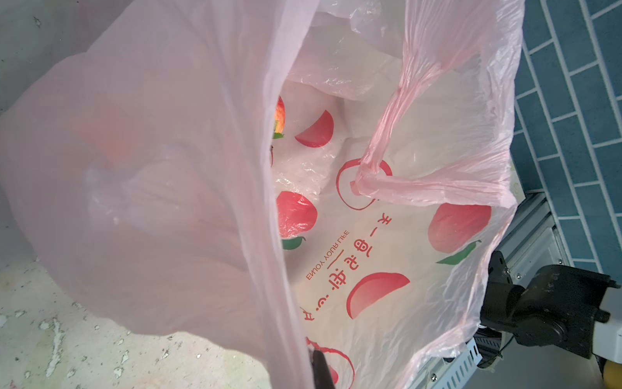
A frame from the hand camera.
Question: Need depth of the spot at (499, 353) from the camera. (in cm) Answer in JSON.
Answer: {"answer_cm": 42.5}

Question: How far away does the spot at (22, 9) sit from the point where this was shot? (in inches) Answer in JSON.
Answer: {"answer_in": 8.7}

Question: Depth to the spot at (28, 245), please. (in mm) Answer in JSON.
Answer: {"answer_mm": 204}

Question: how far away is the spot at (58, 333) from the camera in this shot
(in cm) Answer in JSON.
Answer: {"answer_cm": 20.5}

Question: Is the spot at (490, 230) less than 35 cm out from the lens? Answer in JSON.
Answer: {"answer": true}

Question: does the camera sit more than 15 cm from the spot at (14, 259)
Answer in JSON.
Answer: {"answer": true}

